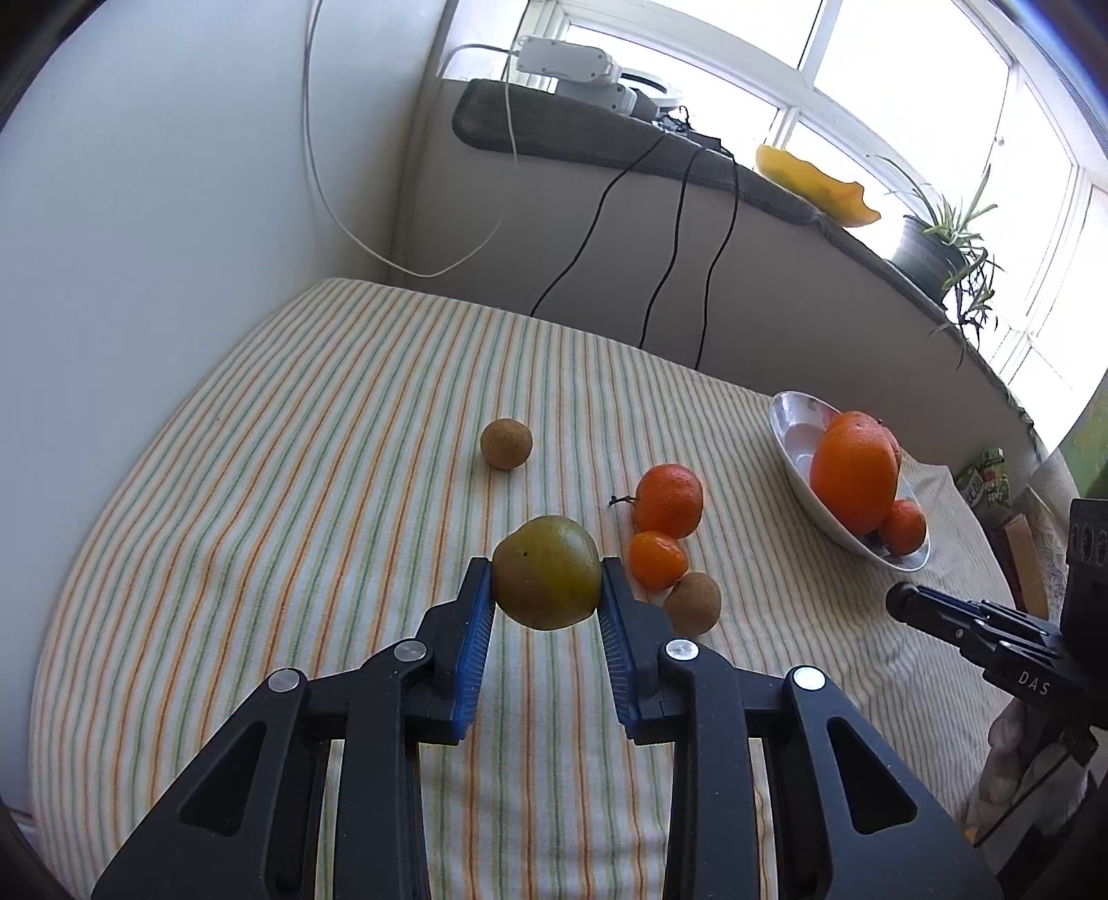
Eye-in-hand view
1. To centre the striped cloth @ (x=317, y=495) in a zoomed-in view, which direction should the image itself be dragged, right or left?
Right
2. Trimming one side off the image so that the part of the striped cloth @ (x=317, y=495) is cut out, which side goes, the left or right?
Left
